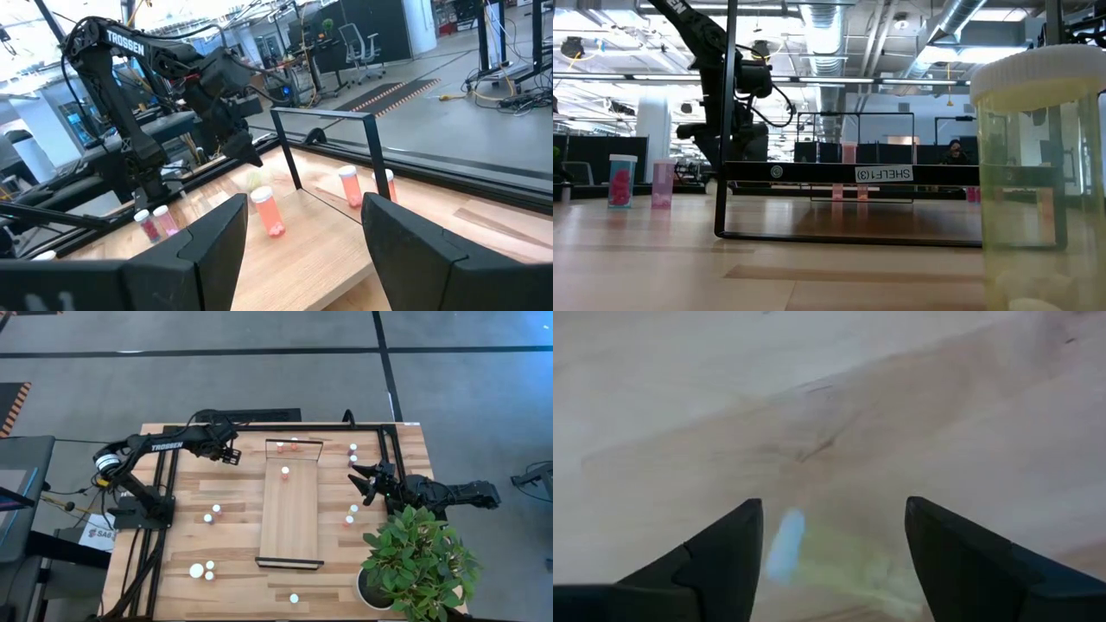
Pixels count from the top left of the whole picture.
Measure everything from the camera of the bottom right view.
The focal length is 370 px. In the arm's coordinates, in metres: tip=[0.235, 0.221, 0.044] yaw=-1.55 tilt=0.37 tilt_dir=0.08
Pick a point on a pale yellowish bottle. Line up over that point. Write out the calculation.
Pale yellowish bottle: pixel (824, 563)
Spot straight below the gripper: (826, 496)
Gap right in the image ≈ -0.001 m
Gap up in the image ≈ -0.030 m
Image right, in the arm's axes = (cos(yaw), sin(yaw)) = (cos(-1.55), sin(-1.55)) = (0.021, -1.000)
Image up, in the arm's axes = (-sin(yaw), cos(yaw)) = (1.000, 0.021)
Move = gap right × image right + gap up × image up = -0.001 × (0.021, -1.000) + (-0.030) × (1.000, 0.021) = (-0.030, 0.000) m
New position = tip + move = (0.235, 0.221) + (-0.030, 0.000) = (0.205, 0.221) m
Distance to move = √((-0.030)² + 0.000²) = 0.030 m
Lined up before moving (within 0.02 m)? 0.030 ≥ 0.02, so no
